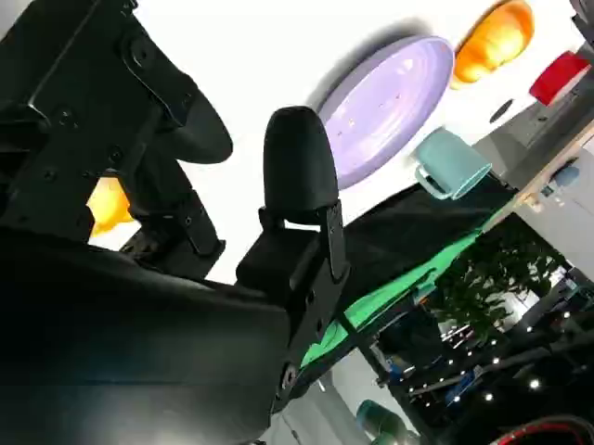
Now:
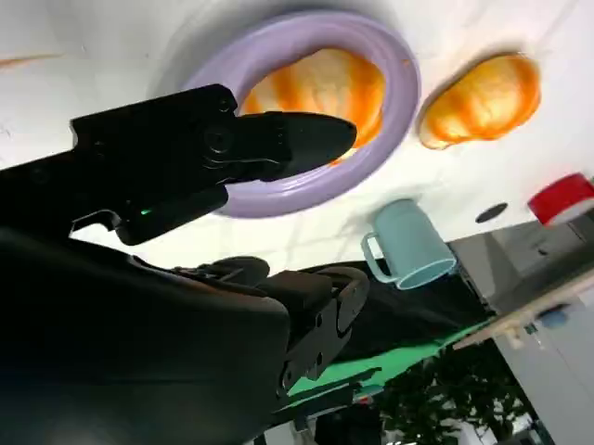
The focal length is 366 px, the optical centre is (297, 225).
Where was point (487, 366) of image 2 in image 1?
[514, 237]
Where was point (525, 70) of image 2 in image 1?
[522, 13]
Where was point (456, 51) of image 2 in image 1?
[468, 19]
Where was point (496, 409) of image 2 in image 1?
[531, 272]
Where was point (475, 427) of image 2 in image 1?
[517, 294]
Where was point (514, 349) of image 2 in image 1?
[536, 214]
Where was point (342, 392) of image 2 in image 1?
[404, 300]
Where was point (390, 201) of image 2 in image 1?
[426, 136]
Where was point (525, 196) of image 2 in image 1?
[526, 87]
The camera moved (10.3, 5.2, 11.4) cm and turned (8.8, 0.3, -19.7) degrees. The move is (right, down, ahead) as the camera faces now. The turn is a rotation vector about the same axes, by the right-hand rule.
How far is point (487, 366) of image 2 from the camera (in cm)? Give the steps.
In image 1: (514, 237)
Lens distortion: small
Corrected for the turn = (514, 237) rotated by (-8.8, -0.3, 19.7) degrees = (492, 368)
Parallax in x = 492 - 487 = 5 px, too small to triangulate
Depth by eye ≈ 372.8 cm
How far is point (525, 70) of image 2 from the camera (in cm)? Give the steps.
In image 1: (522, 13)
Lens distortion: small
Corrected for the turn = (522, 13) rotated by (-8.8, -0.3, 19.7) degrees = (552, 162)
Parallax in y = 162 - 70 = 92 px
Pixels from centre = 162 - 225 = -63 px
Depth = (focal length * move down - pixels from centre * move ahead) / parallax = (366 * 5.2 - (-63) * 11.4) / 92 = (1903.2 - (-718.2)) / 92 = 2621.4 / 92 = 28.5 cm
